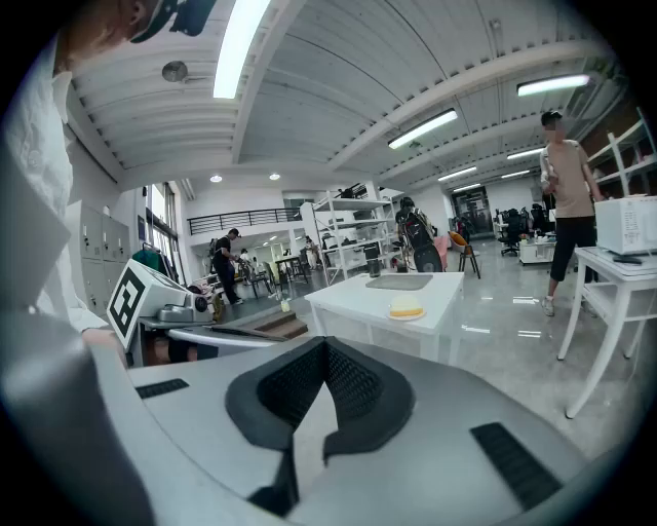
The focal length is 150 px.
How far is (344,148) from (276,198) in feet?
20.503

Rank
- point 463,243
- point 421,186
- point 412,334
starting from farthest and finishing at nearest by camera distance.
point 421,186 > point 463,243 > point 412,334

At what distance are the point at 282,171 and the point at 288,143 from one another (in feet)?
1.913

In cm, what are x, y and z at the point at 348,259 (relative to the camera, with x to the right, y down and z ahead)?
(36.1, -2.8, 272.5)

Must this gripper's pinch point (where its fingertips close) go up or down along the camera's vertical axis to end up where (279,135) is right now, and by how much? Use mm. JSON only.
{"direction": "up", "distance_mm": 2001}

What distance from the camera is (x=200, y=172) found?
5.913 ft

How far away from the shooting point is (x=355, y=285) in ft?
3.421

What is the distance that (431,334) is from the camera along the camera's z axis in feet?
1.262

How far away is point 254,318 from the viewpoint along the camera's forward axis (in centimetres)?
223.5

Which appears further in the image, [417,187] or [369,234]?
[417,187]

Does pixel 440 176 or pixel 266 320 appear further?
pixel 440 176

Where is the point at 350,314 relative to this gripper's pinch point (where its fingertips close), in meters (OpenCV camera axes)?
(0.111, 0.197, 0.587)

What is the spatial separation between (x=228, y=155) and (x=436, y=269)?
331.7cm

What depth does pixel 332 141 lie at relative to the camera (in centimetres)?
240.1

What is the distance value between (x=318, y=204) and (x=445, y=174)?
4861mm

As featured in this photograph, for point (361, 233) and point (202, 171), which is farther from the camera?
point (361, 233)

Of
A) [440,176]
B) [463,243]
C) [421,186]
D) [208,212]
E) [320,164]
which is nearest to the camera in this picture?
[463,243]

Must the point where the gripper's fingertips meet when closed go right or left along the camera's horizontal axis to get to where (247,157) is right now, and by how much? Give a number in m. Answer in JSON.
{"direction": "left", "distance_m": 1.349}

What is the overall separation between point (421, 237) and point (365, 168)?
305.4cm

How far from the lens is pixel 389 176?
4040 millimetres

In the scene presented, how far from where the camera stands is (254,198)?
741.2 cm

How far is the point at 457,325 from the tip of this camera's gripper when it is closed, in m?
1.086

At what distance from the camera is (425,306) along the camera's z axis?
1.689 feet

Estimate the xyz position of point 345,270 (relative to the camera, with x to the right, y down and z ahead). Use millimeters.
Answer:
(298, 167, 2648)

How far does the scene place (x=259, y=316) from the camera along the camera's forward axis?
2327mm

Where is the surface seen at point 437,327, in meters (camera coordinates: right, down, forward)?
(0.337, 0.203, 0.398)

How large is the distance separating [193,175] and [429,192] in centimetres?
699.9
